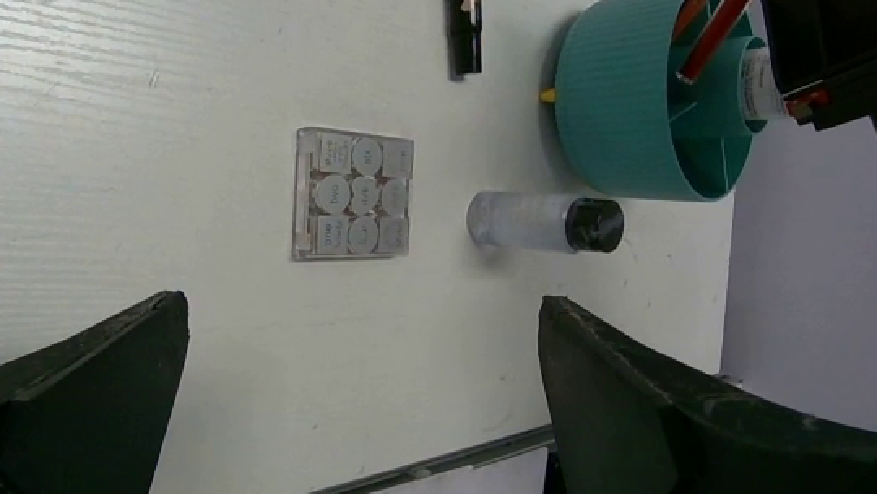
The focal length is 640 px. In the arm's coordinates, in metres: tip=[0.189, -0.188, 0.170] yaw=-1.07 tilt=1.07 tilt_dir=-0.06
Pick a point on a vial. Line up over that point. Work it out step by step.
Vial: at (562, 223)
Spot straight below the gripper: (109, 262)
Offset right in the image ≈ 0.218 m
Offset up in the image ≈ 0.014 m
Image right, in the arm's axes = (cos(yaw), sin(yaw)) = (cos(-1.07), sin(-1.07)) = (0.480, -0.877)
Image up, in the arm's axes = (-sin(yaw), cos(yaw)) = (0.877, 0.480)
Move = offset right * image right + offset up * image up = 0.218 * (0.480, -0.877) + 0.014 * (0.877, 0.480) = (0.117, -0.184) m
Goal = tip + move = (0.189, -0.188) + (0.117, -0.184) = (0.306, -0.372) m
Distance to move = sqrt(0.117^2 + (-0.184)^2) = 0.218 m
Already lined up (within 0.02 m)? 0.218 >= 0.02, so no
